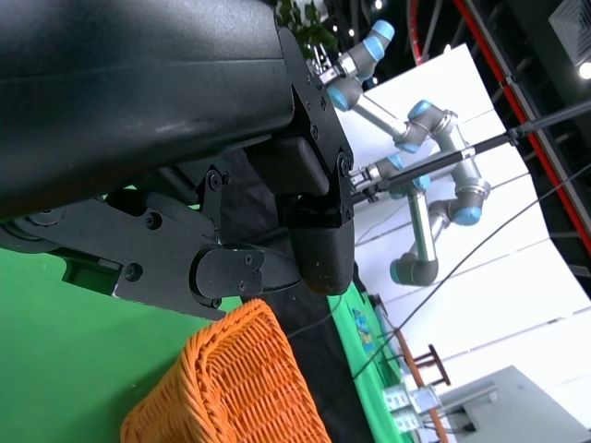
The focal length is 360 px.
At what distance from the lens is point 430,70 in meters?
1.83

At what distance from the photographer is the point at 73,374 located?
231mm

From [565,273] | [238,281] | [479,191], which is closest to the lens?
[238,281]

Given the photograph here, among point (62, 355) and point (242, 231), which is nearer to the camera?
point (62, 355)

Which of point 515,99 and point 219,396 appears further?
point 515,99

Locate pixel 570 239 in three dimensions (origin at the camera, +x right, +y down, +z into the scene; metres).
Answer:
(2.997, 0.191, 3.977)

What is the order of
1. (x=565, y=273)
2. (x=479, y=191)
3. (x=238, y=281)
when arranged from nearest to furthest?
(x=238, y=281) < (x=479, y=191) < (x=565, y=273)

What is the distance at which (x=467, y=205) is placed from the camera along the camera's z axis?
5.207 feet

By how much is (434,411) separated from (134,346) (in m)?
0.89

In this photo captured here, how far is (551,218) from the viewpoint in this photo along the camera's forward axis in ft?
13.53

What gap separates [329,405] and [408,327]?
1.27 m

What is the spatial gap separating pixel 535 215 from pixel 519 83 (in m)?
2.35

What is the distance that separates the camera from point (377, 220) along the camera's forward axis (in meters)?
1.87

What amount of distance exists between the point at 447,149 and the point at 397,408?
118.8cm

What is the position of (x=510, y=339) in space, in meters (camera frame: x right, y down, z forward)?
(1.087, 0.609, 1.862)

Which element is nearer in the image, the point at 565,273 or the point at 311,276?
the point at 311,276

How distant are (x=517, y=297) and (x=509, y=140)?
1.36 meters

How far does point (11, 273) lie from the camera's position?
0.22 m

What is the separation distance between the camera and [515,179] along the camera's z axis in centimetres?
182.5

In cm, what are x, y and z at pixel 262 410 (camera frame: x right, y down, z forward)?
(-3.9, 18.9, 36.2)

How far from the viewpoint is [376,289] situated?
2.00 meters

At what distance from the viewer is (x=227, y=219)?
91.1 cm

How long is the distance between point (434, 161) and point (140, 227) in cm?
83.9
